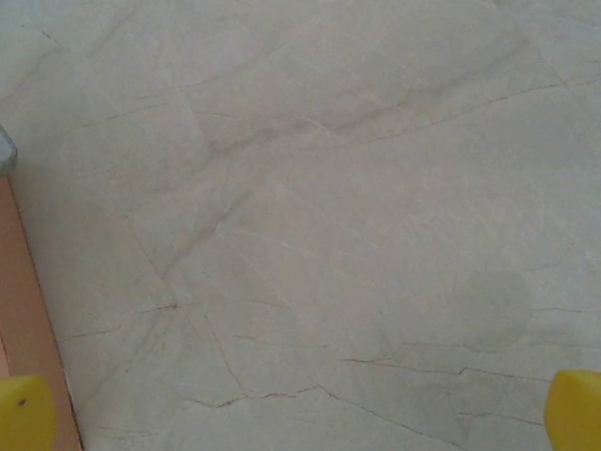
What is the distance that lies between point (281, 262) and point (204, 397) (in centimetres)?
7.4

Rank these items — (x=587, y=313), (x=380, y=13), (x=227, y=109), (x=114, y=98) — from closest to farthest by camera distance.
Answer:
(x=587, y=313) → (x=380, y=13) → (x=227, y=109) → (x=114, y=98)

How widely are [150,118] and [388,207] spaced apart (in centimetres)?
14.2

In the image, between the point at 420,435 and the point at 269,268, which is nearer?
the point at 420,435

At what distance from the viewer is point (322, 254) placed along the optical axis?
0.225m

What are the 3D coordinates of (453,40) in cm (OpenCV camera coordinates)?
(6.9, -8.3, 21.8)

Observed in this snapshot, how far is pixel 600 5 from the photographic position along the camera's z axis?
0.199m

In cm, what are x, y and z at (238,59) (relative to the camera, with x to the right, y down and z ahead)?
(-3.3, -8.7, 25.6)

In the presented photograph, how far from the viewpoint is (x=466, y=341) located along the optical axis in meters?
0.199

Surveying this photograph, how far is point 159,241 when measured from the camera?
0.256 metres

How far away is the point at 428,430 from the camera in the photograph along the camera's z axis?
19.9cm

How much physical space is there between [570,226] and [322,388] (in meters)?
0.121

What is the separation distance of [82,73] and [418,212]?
21.9 centimetres

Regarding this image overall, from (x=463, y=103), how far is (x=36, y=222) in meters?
0.245

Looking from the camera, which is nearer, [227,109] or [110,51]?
[227,109]

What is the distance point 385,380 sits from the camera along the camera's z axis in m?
0.208

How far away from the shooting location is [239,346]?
0.763 feet

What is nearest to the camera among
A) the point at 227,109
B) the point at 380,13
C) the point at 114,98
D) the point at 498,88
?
the point at 498,88

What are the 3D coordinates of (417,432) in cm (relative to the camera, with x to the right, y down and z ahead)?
(4.7, 8.4, 20.1)

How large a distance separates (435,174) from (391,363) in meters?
0.082

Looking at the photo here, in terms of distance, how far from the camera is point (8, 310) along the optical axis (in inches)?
10.08

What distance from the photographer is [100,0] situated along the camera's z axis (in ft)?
0.974

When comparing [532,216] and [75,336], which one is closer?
[532,216]
